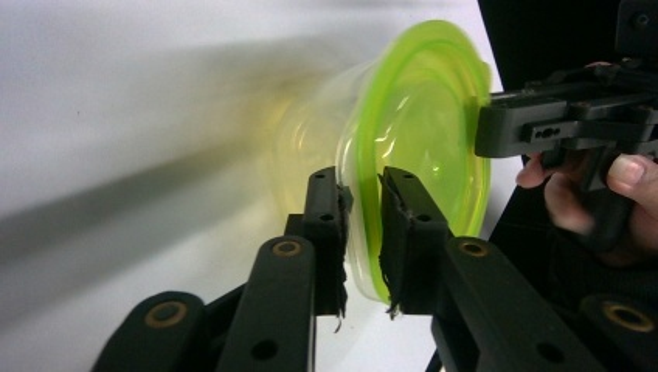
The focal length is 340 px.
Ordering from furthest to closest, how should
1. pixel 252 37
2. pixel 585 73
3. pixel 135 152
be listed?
pixel 585 73 > pixel 252 37 > pixel 135 152

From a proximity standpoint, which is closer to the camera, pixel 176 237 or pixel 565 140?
pixel 176 237

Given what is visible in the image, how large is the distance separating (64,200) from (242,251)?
0.06 metres

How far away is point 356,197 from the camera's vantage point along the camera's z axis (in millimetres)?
100

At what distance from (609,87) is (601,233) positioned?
0.10 metres

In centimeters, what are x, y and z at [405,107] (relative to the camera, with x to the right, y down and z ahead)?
(3.1, -3.2, 13.6)

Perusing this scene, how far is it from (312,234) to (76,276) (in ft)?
0.24

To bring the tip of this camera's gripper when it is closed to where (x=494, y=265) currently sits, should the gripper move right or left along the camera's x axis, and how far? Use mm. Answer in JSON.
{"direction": "right", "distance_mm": 21}

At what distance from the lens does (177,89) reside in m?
0.13

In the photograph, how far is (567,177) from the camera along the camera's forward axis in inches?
9.20

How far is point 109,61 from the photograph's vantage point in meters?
0.11

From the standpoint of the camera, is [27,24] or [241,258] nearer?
[27,24]

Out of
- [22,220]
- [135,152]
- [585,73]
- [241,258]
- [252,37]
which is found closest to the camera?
[22,220]

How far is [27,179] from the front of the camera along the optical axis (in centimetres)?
9.2

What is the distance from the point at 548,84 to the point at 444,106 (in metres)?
0.09

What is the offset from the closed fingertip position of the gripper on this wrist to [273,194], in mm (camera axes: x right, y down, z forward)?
(-34, -4, 39)

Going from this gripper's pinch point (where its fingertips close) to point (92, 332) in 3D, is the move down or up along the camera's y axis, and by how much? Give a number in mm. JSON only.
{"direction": "down", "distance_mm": 35}

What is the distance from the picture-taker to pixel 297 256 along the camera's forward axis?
66 millimetres

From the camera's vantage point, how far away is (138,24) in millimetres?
119

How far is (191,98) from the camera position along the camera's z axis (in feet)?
0.43

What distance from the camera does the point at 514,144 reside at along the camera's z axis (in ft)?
0.52

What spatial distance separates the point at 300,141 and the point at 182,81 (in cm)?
5.7

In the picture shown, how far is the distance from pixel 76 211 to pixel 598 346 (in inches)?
4.93

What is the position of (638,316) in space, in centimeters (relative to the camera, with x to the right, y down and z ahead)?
(4.7, 2.0, 5.1)

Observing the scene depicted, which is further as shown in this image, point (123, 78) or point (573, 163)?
point (573, 163)

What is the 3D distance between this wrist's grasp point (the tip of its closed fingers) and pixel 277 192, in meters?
0.05

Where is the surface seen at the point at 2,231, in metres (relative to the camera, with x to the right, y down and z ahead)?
(-0.085, 0.012, 0.087)
